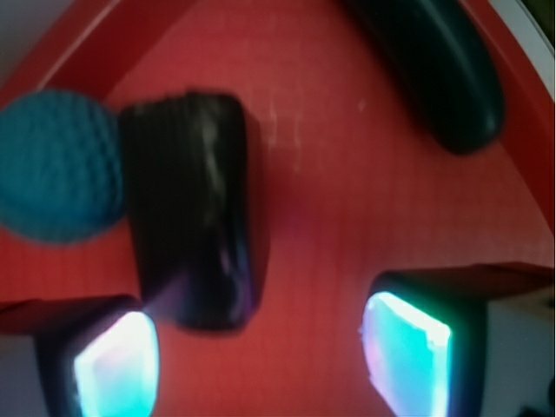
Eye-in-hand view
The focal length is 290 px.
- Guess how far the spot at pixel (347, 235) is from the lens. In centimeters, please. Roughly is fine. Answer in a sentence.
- The estimated depth of the spot at pixel (347, 235) from the camera is 10 cm.
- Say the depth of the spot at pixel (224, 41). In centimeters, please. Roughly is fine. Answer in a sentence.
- The estimated depth of the spot at pixel (224, 41) from the camera is 9 cm.
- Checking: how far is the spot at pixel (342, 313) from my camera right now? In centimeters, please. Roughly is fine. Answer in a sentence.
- From where the picture was taken, the spot at pixel (342, 313) is about 10 cm away.
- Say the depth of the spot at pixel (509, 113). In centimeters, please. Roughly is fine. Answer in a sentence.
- The distance from the camera to the spot at pixel (509, 113) is 8 cm.
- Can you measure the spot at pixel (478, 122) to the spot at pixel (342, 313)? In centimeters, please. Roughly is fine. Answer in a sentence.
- As the crow flies, the spot at pixel (478, 122) to the spot at pixel (342, 313) is 7 cm.
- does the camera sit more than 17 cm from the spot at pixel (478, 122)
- No
